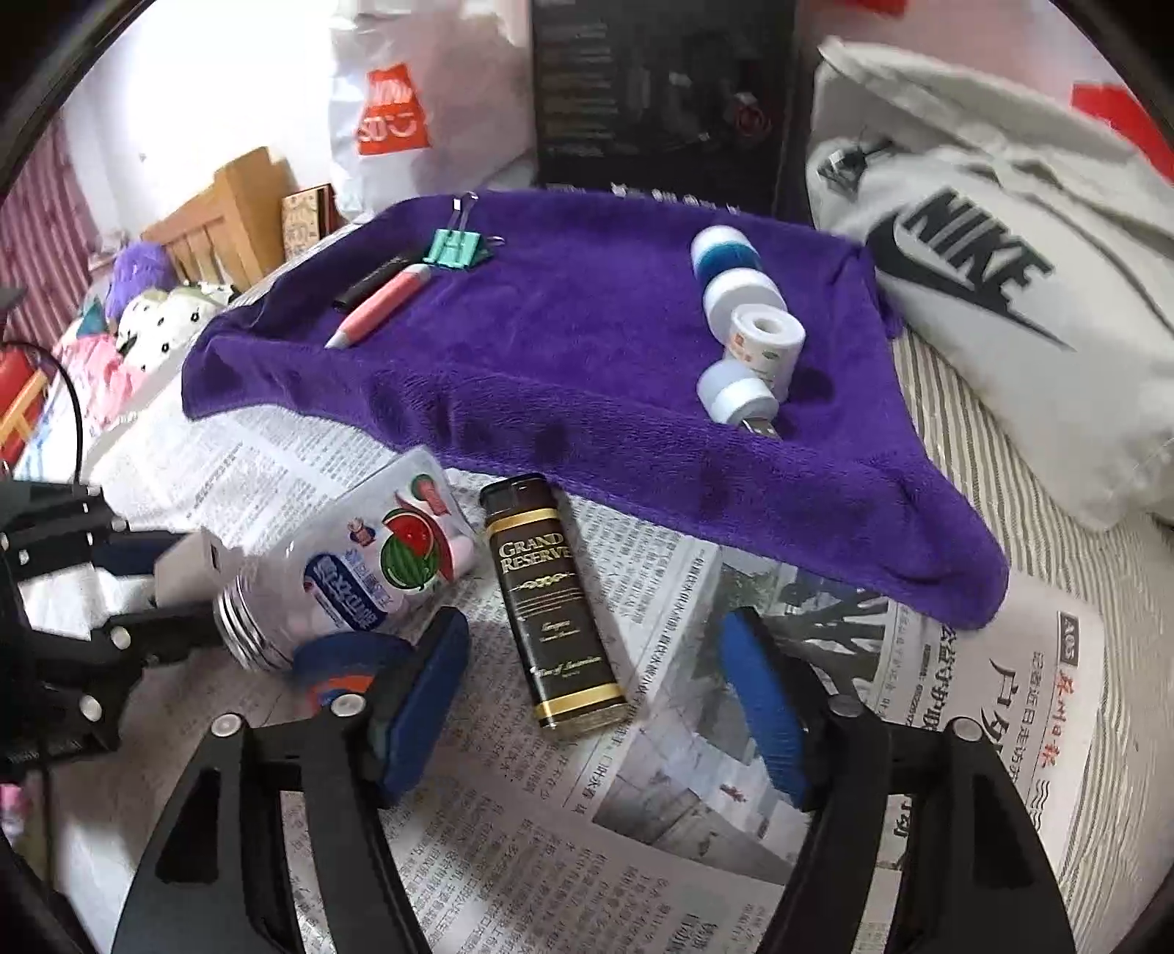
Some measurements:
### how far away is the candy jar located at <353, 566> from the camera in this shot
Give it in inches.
4.0 inches from the camera.

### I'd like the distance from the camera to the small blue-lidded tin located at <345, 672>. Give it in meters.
I'd estimate 0.093 meters.

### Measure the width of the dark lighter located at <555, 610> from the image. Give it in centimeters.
Roughly 2.2 centimeters.

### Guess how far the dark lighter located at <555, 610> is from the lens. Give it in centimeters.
Estimated at 11.5 centimeters.

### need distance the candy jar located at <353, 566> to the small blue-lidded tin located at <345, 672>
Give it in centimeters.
It comes to 2.7 centimeters.

